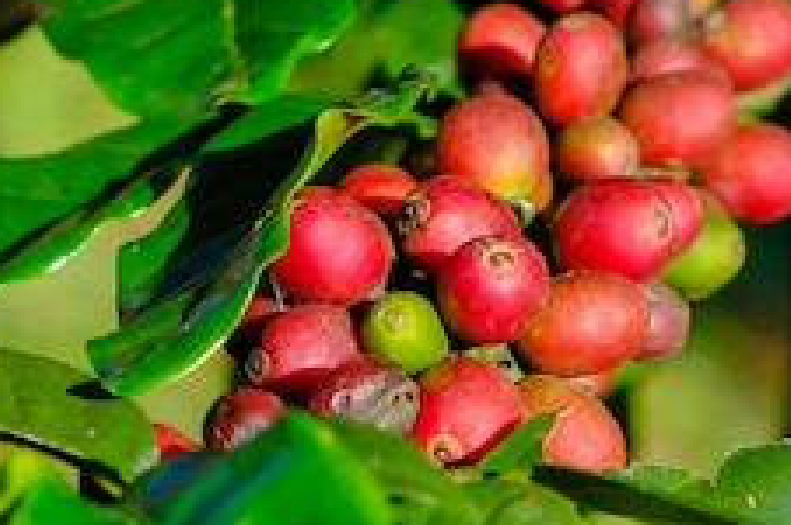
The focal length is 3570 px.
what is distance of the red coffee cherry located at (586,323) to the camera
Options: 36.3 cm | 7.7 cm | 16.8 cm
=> 36.3 cm
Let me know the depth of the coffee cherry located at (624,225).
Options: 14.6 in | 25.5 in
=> 14.6 in
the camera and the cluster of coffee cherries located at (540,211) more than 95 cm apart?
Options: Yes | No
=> No
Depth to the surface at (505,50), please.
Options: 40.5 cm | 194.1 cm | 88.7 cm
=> 40.5 cm
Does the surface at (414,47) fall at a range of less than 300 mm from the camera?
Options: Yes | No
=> No
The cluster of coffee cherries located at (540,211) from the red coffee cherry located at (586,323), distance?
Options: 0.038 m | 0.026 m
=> 0.026 m
